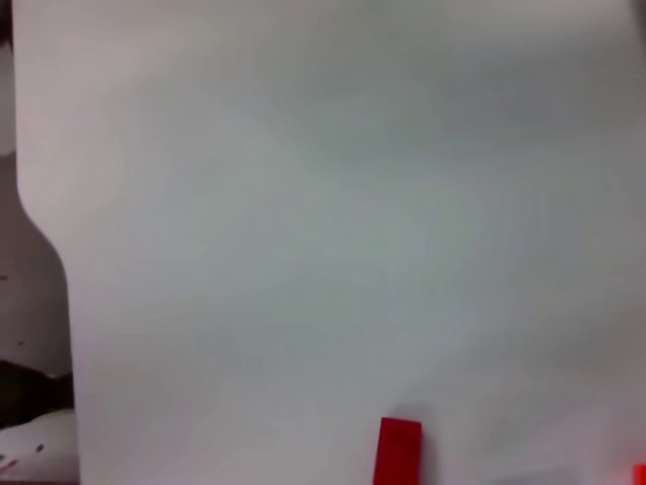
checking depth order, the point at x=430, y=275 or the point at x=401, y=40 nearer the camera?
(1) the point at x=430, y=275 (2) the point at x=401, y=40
1
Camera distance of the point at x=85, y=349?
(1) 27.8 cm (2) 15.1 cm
1
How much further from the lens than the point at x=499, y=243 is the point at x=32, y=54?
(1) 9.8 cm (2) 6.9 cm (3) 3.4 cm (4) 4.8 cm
1
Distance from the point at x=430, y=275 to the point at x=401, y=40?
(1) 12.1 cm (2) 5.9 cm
1
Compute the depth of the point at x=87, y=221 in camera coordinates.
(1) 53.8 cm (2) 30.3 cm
2
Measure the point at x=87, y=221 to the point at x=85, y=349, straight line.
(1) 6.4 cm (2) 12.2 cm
1
